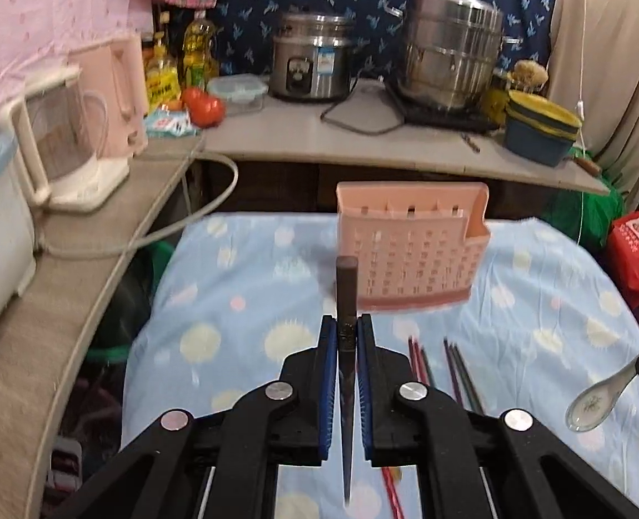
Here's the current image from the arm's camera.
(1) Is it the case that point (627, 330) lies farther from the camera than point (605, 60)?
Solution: No.
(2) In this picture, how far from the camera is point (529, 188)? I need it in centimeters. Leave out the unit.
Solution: 83.2
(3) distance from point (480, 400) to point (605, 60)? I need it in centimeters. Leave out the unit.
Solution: 125.5
